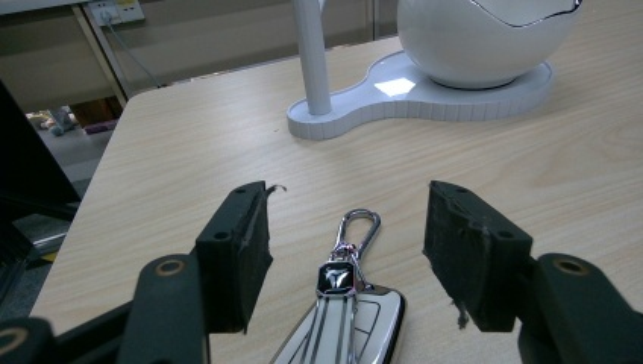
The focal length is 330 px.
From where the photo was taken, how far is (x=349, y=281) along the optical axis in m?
0.13

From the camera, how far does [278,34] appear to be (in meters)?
1.48

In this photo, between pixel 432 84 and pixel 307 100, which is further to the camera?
pixel 432 84

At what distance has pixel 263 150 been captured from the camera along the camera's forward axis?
0.27 m

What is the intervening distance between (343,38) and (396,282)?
5.225ft

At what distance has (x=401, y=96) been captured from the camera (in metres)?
0.29

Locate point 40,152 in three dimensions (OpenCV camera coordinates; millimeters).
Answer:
(-816, -87, 947)

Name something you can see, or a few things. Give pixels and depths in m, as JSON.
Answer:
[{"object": "silver car key fob", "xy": [345, 304], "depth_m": 0.126}]

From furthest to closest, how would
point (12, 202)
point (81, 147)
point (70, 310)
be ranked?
point (81, 147) > point (12, 202) > point (70, 310)

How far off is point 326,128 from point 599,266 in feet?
0.62

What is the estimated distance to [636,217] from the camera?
0.17 m

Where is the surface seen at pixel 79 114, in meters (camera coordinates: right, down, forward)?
(-1.418, -0.398, 1.913)

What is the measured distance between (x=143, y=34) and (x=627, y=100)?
1541 millimetres

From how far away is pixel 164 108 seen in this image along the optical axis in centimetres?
37.1

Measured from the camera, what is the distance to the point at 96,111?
1.92m

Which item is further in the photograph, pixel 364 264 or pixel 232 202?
pixel 364 264

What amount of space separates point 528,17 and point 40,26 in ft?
5.38

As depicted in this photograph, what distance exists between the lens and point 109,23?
1.27 m
